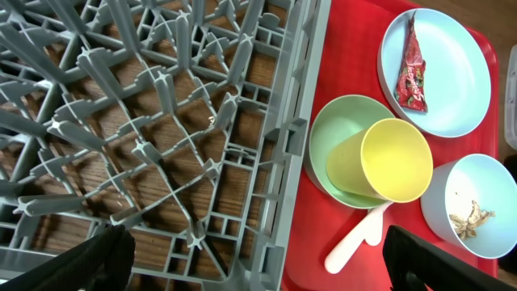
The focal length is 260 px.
Q1. Does the red snack wrapper come after or before the image centre in a left-to-right scan?
A1. after

Q2. Suppose another picture is butted against this photo's left edge. Is the green bowl seen at (350, 113) nearer that shared border than the opposite edge?
A2. no

Q3. Want the red snack wrapper closer to the image centre? Push it from which side, left or right?
A3. right

Q4. Would the cup survive a crop that discards the left half of the image?
A4. yes

